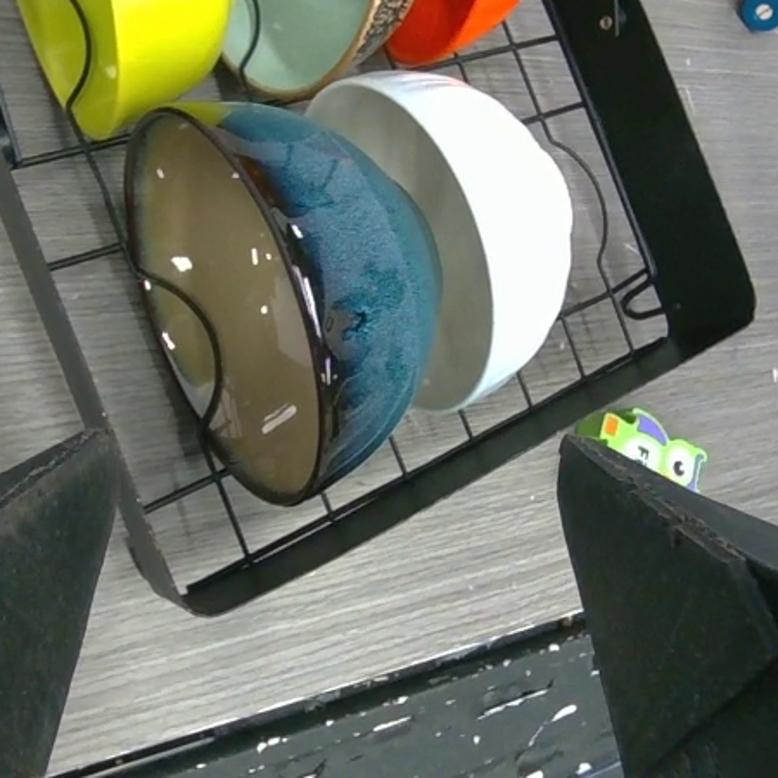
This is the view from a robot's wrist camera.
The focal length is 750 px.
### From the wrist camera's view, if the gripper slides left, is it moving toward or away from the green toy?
Away from.

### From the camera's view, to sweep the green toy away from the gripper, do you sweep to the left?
No.

